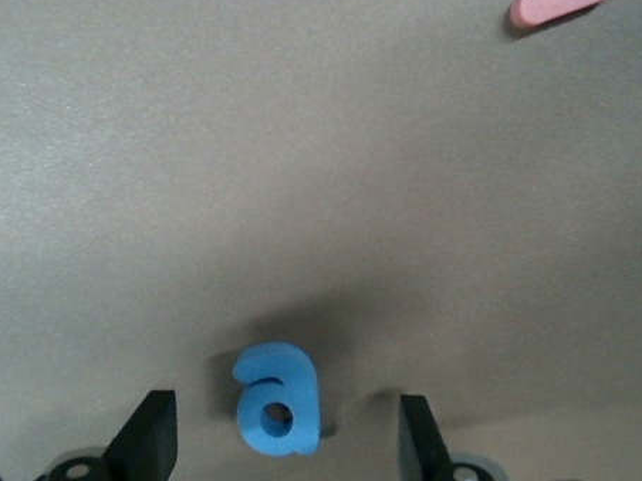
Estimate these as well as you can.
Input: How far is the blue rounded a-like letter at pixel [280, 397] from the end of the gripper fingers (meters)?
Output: ~0.015 m.
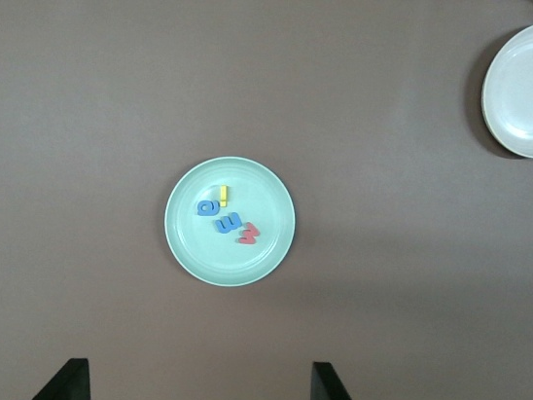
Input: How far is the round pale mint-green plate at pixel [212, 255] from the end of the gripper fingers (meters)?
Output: ~0.441 m.
